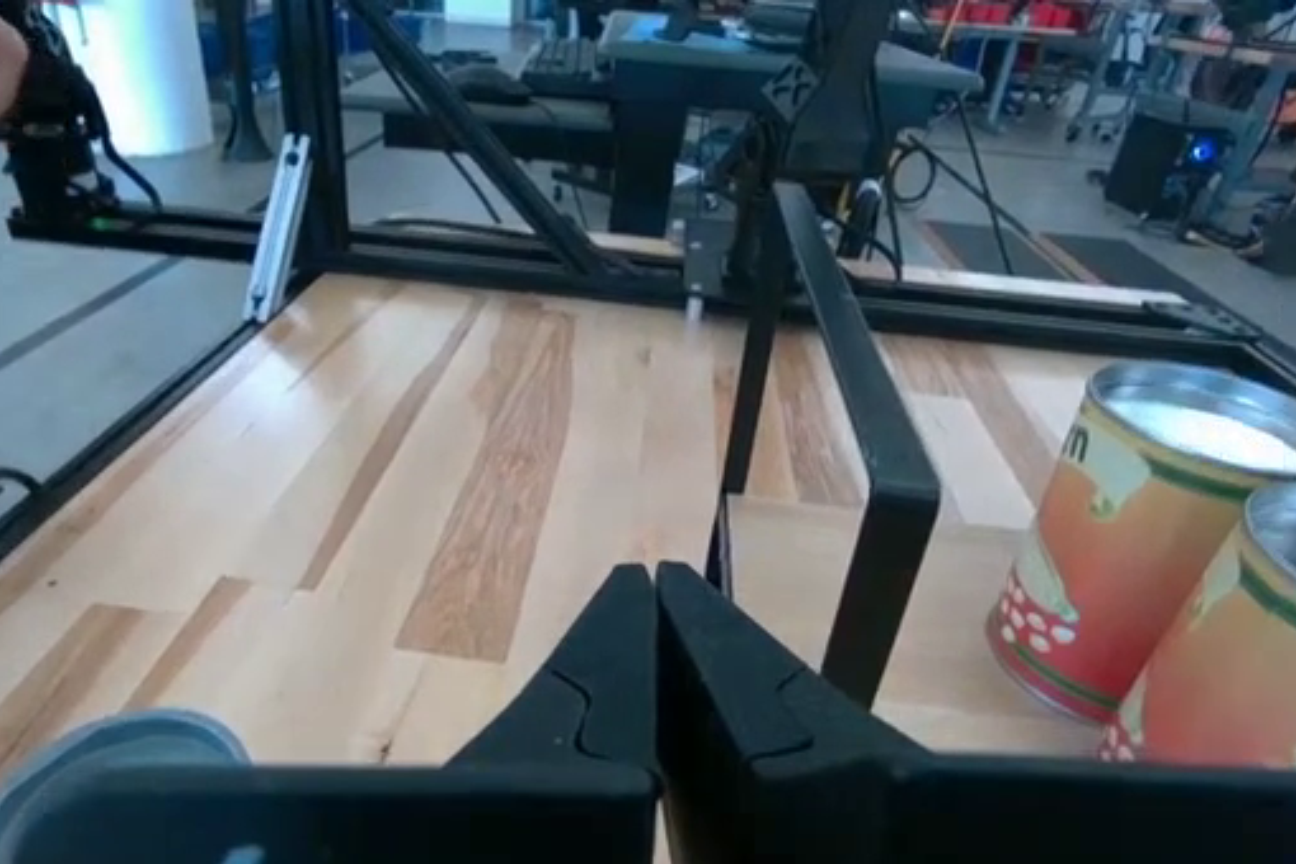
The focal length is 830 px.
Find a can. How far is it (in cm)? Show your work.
Position in the image: (1188, 435)
Edge pixels: (994, 653), (1260, 387)
Span in pixels = √((1260 - 994)² + (653 - 387)²) = 376 px
Real span ≈ 11.6 cm
Depth = focal length × real span / span in pixels = 830 × 11.6 / 376 = 25.6 cm
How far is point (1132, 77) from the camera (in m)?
4.638
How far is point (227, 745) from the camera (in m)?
0.226
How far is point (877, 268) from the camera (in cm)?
75.0
